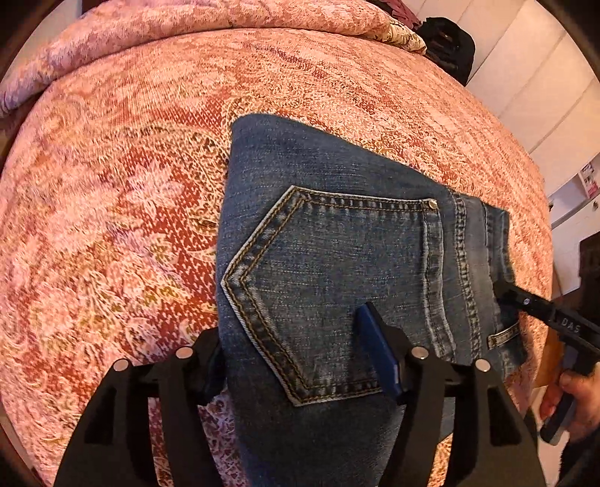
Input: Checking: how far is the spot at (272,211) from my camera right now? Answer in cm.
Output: 11.3cm.
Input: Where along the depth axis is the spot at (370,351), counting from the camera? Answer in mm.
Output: Around 89mm.
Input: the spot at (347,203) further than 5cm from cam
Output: yes
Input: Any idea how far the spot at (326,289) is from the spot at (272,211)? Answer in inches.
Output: They're about 1.8in apart.
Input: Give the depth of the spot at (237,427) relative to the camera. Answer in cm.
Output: Close to 7.7cm.
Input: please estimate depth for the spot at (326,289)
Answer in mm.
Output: Around 108mm.
